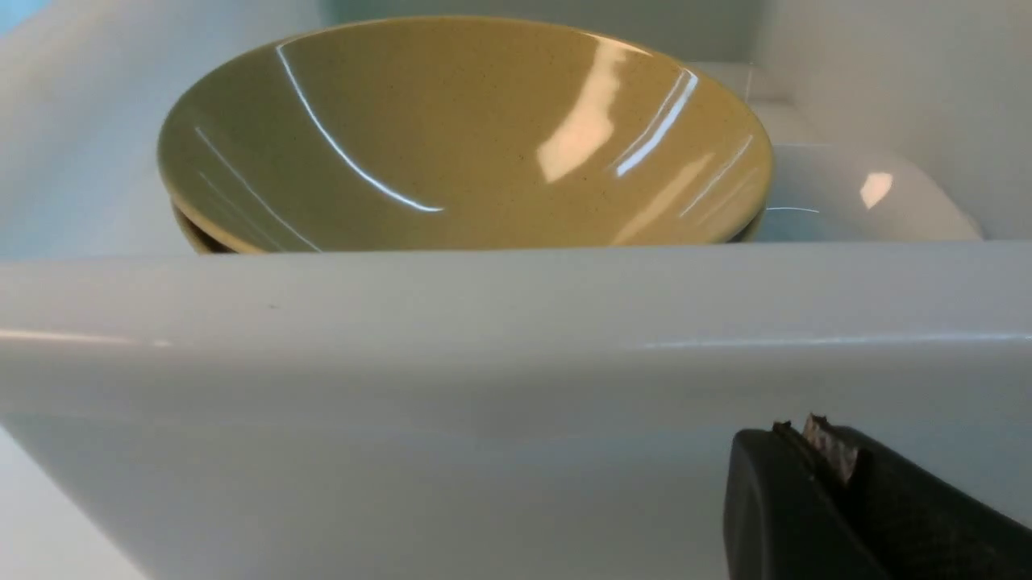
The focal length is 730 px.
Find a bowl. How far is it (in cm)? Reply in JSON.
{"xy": [453, 131], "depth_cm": 37.1}
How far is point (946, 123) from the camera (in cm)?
38.0
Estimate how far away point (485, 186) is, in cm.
37.0
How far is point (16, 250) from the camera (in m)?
0.344
